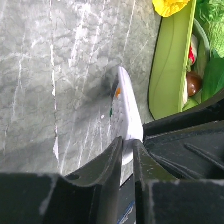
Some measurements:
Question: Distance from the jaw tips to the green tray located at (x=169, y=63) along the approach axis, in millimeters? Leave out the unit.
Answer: 266

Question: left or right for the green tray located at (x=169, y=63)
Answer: right

